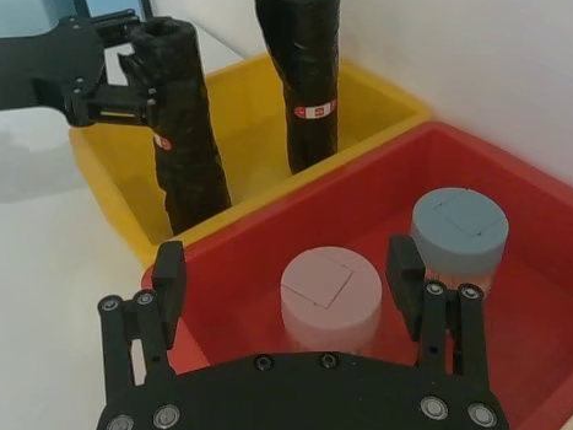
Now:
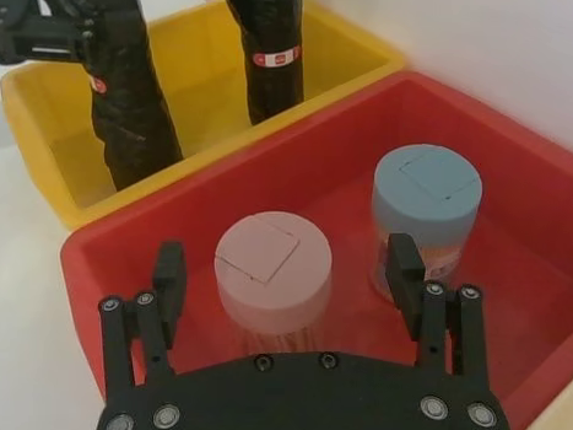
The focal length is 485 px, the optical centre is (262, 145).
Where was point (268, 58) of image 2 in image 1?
[308, 111]
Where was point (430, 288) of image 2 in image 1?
on the gripper
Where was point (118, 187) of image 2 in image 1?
[178, 229]
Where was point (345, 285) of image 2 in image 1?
[385, 315]
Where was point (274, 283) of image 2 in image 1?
[333, 307]
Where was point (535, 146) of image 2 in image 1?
[553, 189]
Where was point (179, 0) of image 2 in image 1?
[215, 55]
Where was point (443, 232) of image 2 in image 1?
[476, 265]
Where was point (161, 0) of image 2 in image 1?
hidden
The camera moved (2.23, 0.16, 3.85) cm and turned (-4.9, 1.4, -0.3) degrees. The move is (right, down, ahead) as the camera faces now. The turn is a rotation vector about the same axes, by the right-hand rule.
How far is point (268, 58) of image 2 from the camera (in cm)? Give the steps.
In image 1: (308, 111)
Lens distortion: small
Corrected for the turn = (308, 111) rotated by (4.9, -1.4, 0.3) degrees = (297, 69)
Disparity in x = 297 - 268 = 29 px
Pixels from centre = 297 - 262 = 35 px
Depth = (focal length * move right - pixels from centre * move ahead) / disparity = (485 * 2.23 - 35 * 3.85) / 29 = (1081.55 - 134.75) / 29 = 946.8 / 29 = 32.6 cm
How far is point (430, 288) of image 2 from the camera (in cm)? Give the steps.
In image 1: it moves with the camera, so can't triangulate
Depth by eye ~ 14.8 cm
